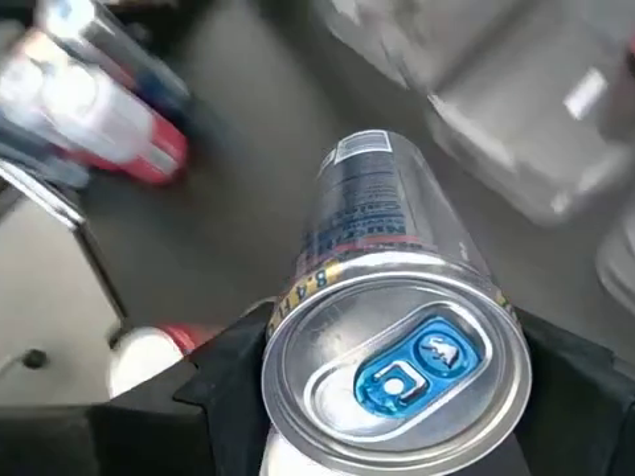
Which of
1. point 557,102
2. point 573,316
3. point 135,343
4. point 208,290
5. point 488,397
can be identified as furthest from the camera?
point 208,290

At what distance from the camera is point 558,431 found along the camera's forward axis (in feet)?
0.230

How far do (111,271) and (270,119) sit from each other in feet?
0.755

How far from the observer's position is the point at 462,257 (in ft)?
0.252

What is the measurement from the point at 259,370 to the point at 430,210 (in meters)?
0.050

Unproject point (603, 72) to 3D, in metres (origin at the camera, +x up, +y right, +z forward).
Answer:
(0.139, 0.239, 0.342)

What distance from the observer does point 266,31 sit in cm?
48.0

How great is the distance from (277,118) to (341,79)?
76 millimetres

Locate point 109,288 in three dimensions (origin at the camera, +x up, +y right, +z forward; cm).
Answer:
(-5.3, -21.5, 45.5)

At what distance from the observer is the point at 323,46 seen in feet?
1.466

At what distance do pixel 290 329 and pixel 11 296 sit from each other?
1975 millimetres

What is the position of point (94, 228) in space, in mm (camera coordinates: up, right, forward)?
(11, -245, 485)

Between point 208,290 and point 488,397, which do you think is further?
point 208,290

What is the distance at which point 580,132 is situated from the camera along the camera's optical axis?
0.336 m

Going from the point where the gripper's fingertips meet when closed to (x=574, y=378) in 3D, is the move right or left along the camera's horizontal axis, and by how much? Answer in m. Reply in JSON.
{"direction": "right", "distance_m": 0.024}

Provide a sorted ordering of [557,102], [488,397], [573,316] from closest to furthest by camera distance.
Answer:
[488,397] < [573,316] < [557,102]

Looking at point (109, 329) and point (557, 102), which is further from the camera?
point (109, 329)

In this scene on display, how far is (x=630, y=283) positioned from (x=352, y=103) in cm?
28.0

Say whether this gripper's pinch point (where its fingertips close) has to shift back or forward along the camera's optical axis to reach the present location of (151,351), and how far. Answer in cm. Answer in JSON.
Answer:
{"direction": "forward", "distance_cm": 16.3}

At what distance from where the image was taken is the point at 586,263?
30.9 centimetres

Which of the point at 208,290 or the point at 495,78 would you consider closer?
the point at 495,78

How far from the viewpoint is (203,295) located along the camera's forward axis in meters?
0.414

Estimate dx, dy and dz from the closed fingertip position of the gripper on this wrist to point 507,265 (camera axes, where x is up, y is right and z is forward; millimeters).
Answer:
(-2, 133, 220)

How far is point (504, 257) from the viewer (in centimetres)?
33.1

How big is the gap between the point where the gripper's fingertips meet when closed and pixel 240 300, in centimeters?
30.7

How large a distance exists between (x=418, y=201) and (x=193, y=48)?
1.621 feet

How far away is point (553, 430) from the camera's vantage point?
2.80 inches
